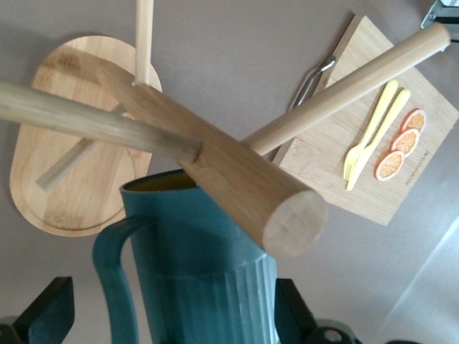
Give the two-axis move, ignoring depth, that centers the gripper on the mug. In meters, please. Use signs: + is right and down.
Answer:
+0.016, -0.014
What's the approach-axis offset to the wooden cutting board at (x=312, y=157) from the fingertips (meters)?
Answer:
0.328
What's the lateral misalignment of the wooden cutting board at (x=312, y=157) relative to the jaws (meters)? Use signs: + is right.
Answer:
+0.177
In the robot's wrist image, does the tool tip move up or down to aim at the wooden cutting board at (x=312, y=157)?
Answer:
up
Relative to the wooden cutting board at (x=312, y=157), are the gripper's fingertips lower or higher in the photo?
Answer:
lower
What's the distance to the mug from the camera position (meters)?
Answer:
0.152
